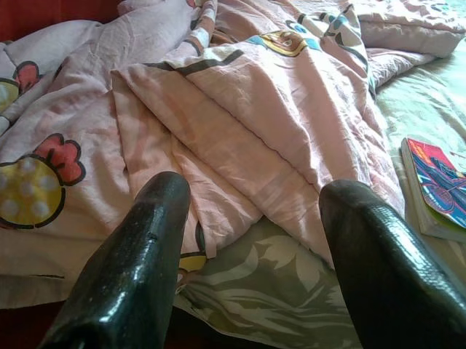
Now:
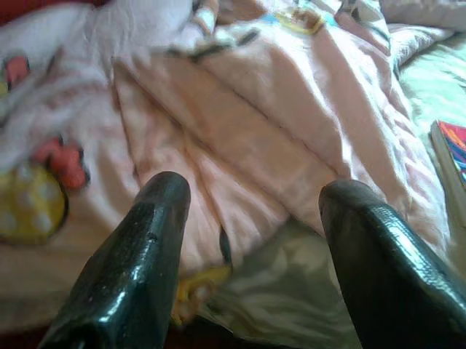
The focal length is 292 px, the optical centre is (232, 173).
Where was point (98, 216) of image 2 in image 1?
[90, 206]
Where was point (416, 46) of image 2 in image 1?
[395, 70]
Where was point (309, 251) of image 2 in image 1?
[279, 249]
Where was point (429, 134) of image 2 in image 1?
[400, 149]
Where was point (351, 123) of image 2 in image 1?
[322, 136]
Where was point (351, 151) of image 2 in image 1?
[320, 161]
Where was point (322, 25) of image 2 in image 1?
[303, 48]
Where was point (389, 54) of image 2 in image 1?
[365, 76]
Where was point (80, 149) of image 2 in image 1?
[78, 147]
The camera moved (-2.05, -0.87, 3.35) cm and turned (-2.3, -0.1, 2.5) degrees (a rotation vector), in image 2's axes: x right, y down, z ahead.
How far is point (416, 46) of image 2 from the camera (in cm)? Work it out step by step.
Match in image 1: (395, 70)
Lens distortion: small
Without the rotation = (395, 70) rotated by (2.3, 0.1, -2.5) degrees = (393, 49)
Shift in x = 393 − 416 = -23 px
Pixels from centre = 393 − 232 = 161 px
Depth = (focal length × move right − pixels from centre × move ahead) / shift = (292 × (-2.05) − 161 × 3.35) / (-23) = (-598.6 − 539.35) / (-23) = -1137.95 / (-23) = 49.5 cm
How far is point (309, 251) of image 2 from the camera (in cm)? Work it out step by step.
Match in image 1: (279, 249)
Lens distortion: small
Without the rotation = (279, 249) rotated by (2.3, 0.1, -2.5) degrees = (282, 235)
Shift in x = 282 − 309 = -27 px
Pixels from centre = 282 − 232 = 50 px
Depth = (focal length × move right − pixels from centre × move ahead) / shift = (292 × (-2.05) − 50 × 3.35) / (-27) = (-598.6 − 167.5) / (-27) = -766.1 / (-27) = 28.4 cm
